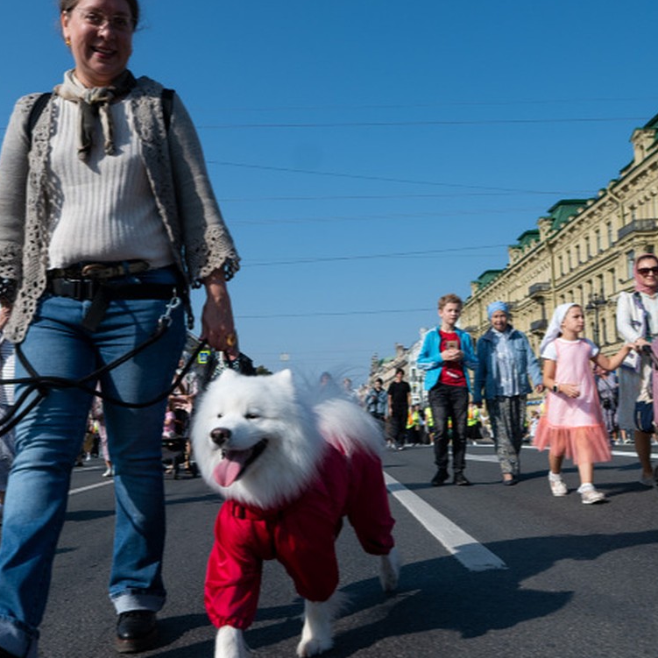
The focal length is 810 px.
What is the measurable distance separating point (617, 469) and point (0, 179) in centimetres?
896

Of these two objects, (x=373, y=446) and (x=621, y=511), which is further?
(x=621, y=511)

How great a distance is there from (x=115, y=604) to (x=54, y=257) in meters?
1.22

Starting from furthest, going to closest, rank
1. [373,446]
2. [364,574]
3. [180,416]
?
[180,416] → [364,574] → [373,446]

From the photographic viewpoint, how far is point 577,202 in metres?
70.8

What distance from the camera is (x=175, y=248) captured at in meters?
2.87

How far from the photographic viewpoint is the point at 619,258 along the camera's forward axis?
5768 cm

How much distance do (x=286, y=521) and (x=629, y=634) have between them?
49.6 inches

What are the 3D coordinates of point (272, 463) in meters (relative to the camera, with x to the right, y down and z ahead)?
(-0.17, 0.41, 2.48)

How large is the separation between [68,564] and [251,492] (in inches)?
105

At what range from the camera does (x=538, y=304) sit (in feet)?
247

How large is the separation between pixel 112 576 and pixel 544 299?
73.5 meters

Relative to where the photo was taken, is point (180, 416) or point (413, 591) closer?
point (413, 591)

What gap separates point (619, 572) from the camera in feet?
12.5

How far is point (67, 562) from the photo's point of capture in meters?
4.67

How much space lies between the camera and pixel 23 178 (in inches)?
110

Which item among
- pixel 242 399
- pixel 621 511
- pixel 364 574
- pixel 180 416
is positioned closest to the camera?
pixel 242 399

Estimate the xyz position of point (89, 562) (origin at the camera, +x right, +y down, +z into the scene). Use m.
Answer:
(-1.41, 1.38, 4.64)

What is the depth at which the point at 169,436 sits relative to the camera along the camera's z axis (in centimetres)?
1307

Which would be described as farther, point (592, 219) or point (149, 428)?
point (592, 219)

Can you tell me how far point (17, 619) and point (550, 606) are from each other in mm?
2001

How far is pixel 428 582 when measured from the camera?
3726 mm

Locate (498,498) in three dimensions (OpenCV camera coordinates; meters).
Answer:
(1.54, 1.55, 7.43)
